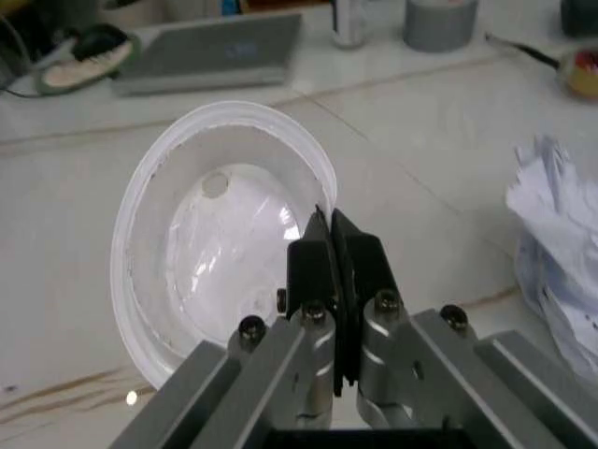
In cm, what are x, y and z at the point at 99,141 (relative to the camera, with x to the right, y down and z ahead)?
(-27.7, -8.8, 41.9)

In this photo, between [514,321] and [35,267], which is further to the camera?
[35,267]

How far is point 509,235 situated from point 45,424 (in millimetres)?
376

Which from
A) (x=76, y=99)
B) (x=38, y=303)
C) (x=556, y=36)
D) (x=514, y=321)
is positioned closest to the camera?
(x=514, y=321)

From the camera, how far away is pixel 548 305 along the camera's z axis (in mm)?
197

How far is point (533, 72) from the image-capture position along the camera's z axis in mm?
365

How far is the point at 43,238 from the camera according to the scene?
0.326 m

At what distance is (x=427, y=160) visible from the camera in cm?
30.8

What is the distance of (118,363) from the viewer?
23.5 cm

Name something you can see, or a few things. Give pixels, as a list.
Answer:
- white plastic cup [206,235]

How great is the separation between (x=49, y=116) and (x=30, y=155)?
84 mm

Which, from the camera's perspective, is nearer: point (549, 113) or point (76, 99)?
point (549, 113)

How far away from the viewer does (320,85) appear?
0.415 m

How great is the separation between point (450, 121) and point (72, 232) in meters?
0.427

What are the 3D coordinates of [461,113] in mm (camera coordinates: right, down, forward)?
(187, -96, 342)

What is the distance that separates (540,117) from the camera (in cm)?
31.9

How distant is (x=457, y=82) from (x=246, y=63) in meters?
0.289

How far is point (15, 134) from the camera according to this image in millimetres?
470
